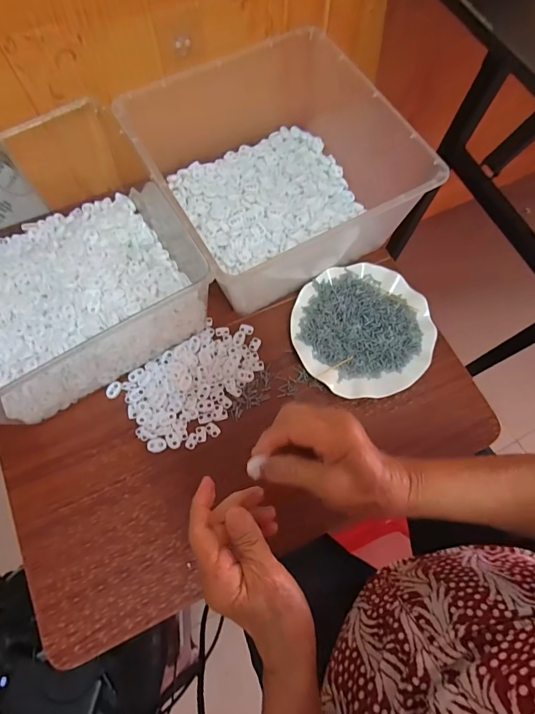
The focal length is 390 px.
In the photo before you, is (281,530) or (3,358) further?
(281,530)

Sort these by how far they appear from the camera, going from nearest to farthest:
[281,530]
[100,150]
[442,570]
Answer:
1. [442,570]
2. [100,150]
3. [281,530]

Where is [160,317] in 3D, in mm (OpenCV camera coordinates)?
(-134, -49, 486)

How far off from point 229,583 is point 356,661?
153 millimetres

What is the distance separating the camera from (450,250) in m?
0.964

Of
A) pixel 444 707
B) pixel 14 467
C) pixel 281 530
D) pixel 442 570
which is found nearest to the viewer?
pixel 444 707

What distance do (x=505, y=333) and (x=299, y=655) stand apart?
87.3 centimetres

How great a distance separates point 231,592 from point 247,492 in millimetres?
77

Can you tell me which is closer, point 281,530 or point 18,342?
point 18,342

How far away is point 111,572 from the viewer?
1.421ft

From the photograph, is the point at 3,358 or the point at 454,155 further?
the point at 454,155

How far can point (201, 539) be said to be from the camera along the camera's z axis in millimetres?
287

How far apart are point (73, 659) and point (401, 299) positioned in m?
0.563

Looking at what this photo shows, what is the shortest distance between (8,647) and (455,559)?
0.664 metres

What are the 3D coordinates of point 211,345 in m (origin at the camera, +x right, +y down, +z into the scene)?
(-0.074, -0.015, 0.517)

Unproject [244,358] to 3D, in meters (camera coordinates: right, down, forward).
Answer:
(-0.030, 0.002, 0.513)

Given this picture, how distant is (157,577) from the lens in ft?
1.416

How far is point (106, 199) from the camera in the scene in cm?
57.4

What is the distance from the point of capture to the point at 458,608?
0.310 metres

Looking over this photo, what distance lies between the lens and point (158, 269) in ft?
1.702

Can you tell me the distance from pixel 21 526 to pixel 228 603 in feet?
1.039

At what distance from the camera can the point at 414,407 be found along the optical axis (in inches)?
19.89

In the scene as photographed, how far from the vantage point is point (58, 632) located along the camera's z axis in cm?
41.0
